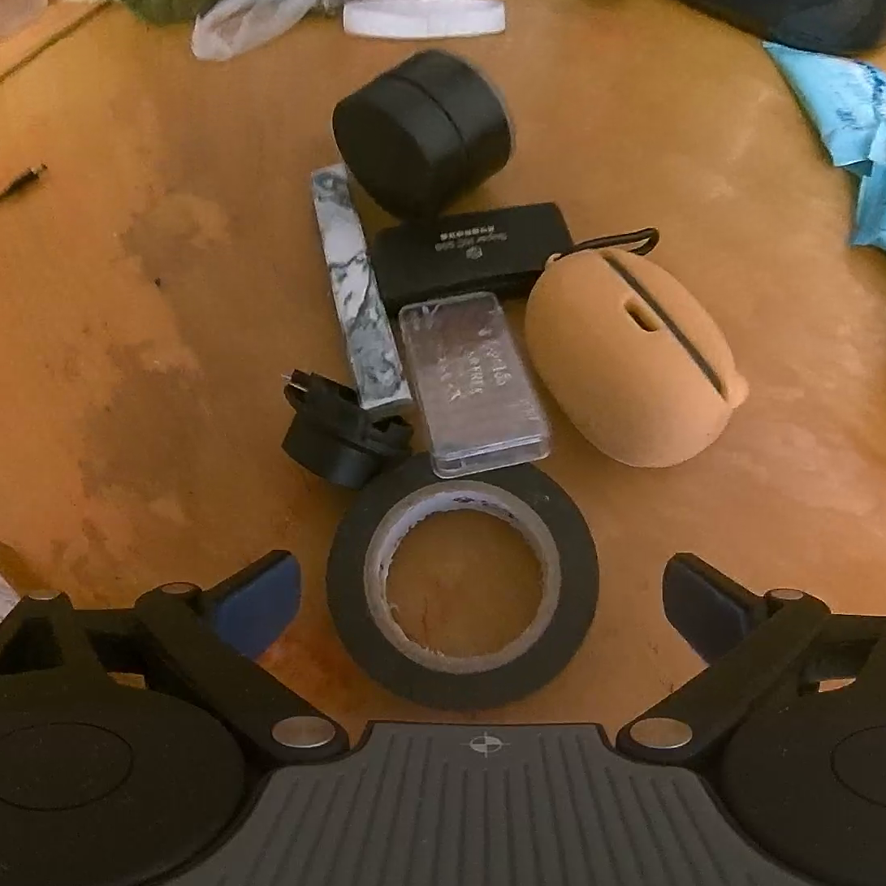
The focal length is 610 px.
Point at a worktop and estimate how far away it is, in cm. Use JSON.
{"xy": [87, 255], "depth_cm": 23.2}
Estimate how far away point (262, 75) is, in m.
0.281
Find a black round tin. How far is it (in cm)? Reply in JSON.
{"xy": [424, 133], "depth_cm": 18.5}
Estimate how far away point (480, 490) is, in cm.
16.8
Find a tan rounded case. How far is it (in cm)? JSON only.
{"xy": [635, 365], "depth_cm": 15.8}
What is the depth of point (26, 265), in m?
0.231
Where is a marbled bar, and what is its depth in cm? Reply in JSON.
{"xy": [359, 291], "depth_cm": 20.1}
